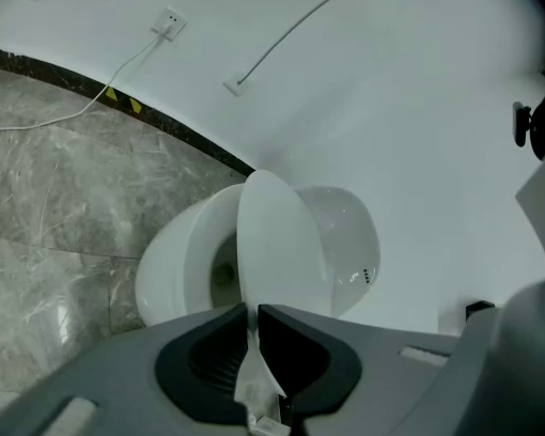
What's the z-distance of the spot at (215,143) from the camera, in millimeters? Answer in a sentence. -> From where the picture was taken, the spot at (215,143) is about 834 mm away.
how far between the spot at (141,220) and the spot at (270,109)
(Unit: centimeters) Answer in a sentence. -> The spot at (141,220) and the spot at (270,109) sit about 76.2 cm from each other.
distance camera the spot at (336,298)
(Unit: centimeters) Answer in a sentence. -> In camera coordinates, the spot at (336,298) has a depth of 47.3 cm.
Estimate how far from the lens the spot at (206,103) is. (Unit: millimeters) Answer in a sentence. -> Seen from the camera, the spot at (206,103) lies at a depth of 618 mm.
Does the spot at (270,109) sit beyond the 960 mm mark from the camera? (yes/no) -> no
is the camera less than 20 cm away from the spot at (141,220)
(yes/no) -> no
